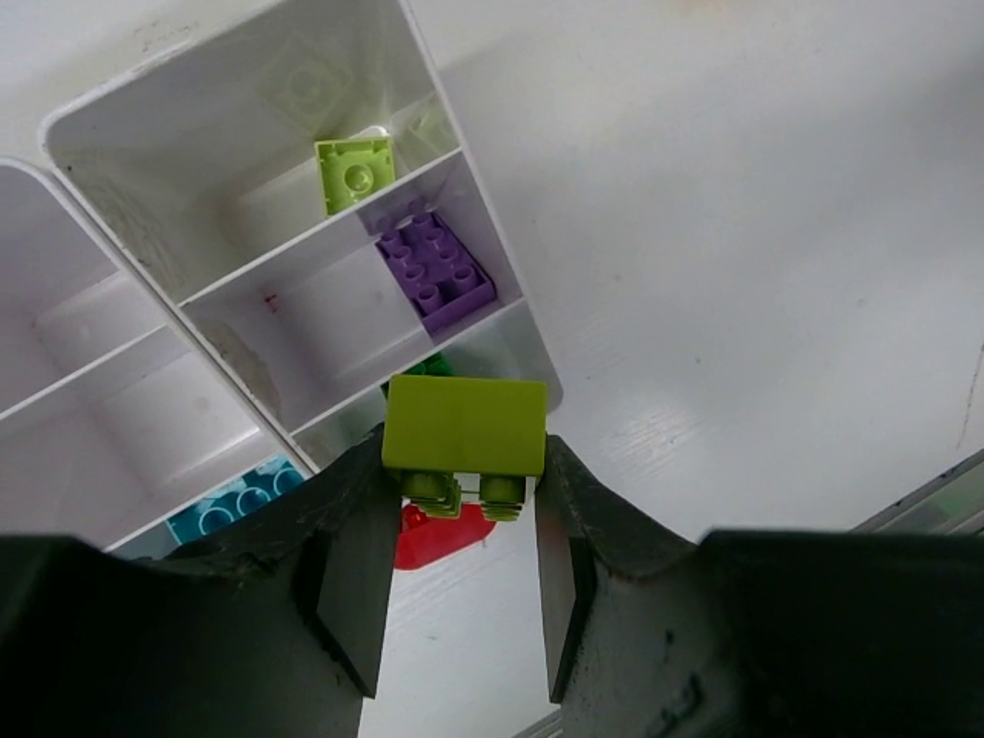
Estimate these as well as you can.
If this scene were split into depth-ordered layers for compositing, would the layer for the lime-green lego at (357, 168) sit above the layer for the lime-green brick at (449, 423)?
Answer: No.
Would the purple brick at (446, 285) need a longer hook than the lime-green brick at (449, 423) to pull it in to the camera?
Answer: Yes.
